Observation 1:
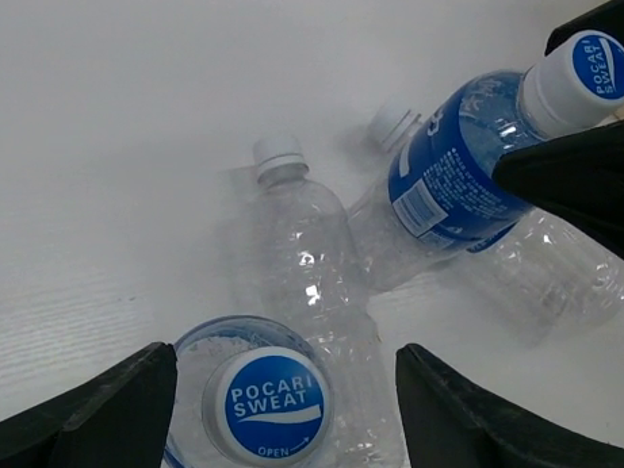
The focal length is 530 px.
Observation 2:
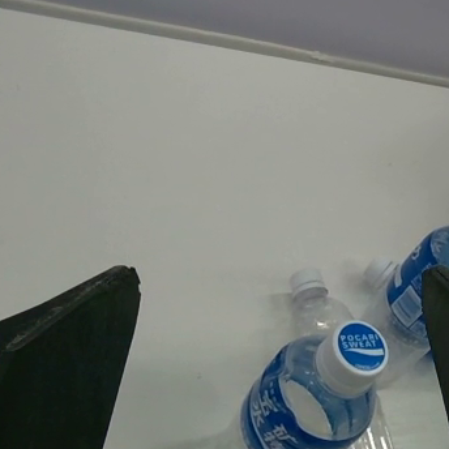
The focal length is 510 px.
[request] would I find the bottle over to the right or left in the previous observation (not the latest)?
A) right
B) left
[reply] A)
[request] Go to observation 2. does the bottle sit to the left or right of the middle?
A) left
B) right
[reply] B)
